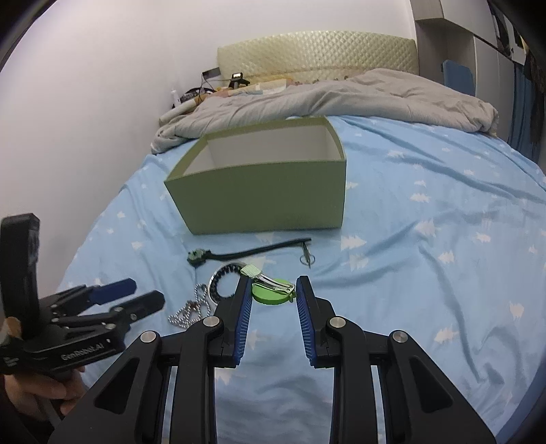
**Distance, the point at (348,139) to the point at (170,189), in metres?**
0.438

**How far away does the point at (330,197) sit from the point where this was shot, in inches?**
9.9

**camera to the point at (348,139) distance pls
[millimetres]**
481

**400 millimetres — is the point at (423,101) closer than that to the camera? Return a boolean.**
False

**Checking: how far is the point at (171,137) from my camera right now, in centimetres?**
70.7

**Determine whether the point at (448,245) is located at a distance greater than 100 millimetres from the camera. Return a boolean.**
True

